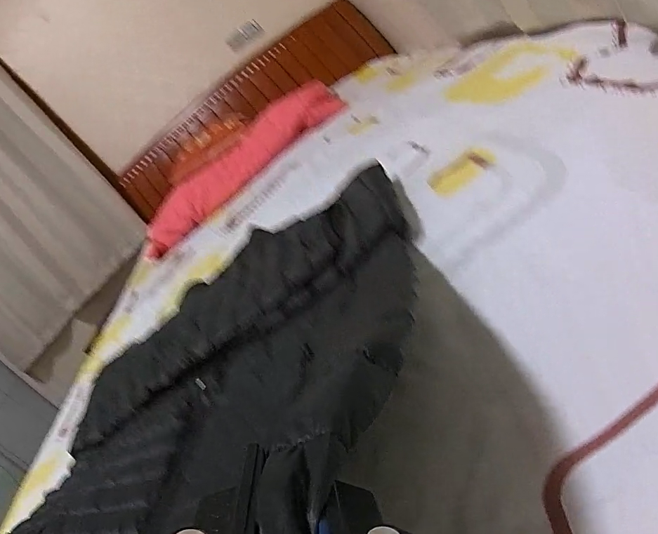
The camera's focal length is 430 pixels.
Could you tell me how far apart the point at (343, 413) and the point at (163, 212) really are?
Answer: approximately 5.3 feet
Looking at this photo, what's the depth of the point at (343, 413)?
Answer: approximately 0.6 feet
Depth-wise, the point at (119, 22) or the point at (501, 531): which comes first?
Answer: the point at (501, 531)
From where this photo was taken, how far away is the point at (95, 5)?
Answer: approximately 5.3 feet
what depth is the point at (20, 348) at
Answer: approximately 7.0 feet
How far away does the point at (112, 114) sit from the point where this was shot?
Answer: approximately 6.1 feet
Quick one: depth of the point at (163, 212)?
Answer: approximately 5.3 feet
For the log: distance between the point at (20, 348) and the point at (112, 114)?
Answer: approximately 4.9 feet
